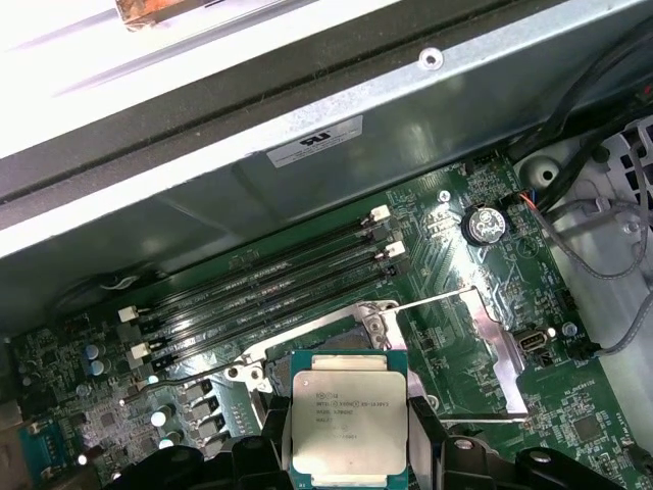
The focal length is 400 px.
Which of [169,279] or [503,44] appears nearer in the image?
[503,44]

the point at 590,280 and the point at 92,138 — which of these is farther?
the point at 590,280

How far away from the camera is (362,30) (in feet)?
0.264

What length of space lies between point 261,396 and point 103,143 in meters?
0.174

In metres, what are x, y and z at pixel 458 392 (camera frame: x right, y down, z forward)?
(0.072, 0.078, 0.220)

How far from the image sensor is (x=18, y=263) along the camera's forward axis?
0.130 m

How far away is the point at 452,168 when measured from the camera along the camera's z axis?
0.760ft

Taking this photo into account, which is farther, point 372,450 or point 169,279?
point 169,279

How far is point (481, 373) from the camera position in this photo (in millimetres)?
221

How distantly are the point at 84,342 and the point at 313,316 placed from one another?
131 millimetres

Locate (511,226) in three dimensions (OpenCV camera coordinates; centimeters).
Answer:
(10.5, -1.4, 22.9)

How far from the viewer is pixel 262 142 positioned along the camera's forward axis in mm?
81

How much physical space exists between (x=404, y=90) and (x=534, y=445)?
0.217 metres

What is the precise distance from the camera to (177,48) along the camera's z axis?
0.259 metres

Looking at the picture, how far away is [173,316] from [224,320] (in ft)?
0.093

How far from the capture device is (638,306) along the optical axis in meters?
0.237

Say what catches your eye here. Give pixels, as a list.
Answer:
- cpu cover [490, 343]

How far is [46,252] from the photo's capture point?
131mm
